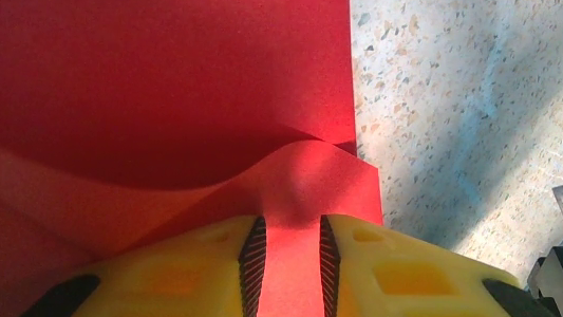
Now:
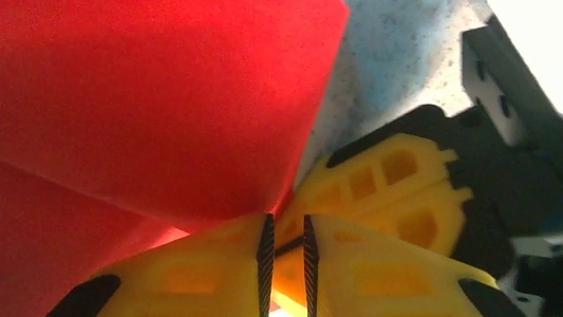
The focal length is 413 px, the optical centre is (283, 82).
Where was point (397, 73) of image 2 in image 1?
[459, 214]
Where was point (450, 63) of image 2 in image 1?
[506, 197]
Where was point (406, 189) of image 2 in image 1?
out of view
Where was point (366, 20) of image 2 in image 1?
[443, 178]
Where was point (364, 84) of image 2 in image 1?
[430, 227]
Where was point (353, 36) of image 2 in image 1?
[430, 193]
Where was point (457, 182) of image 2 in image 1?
out of view
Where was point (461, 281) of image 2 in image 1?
on the gripper
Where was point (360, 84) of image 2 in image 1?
[427, 228]
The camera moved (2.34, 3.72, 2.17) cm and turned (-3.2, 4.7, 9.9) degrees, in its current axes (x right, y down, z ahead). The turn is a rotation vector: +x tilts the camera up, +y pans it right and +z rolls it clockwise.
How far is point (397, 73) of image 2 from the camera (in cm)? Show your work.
Same point in image 1: (459, 214)
Lens distortion: small
Without the rotation = (459, 214) rotated by (3.2, -4.7, -9.9) degrees = (435, 158)
Parallax in y = 158 - 73 = 85 px
Pixels from centre = 158 - 82 = 76 px
Depth = (focal length × move down - pixels from centre × move ahead) / parallax = (413 × 3.72 - 76 × 2.17) / 85 = (1536.36 - 164.92) / 85 = 1371.44 / 85 = 16.1 cm
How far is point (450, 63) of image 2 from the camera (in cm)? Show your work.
Same point in image 1: (506, 197)
Lens distortion: small
Without the rotation = (506, 197) rotated by (3.2, -4.7, -9.9) degrees = (475, 134)
Parallax in y = 134 - 63 = 71 px
Pixels from centre = 134 - 82 = 52 px
Depth = (focal length × move down - pixels from centre × move ahead) / parallax = (413 × 3.72 - 52 × 2.17) / 71 = (1536.36 - 112.84) / 71 = 1423.52 / 71 = 20.0 cm
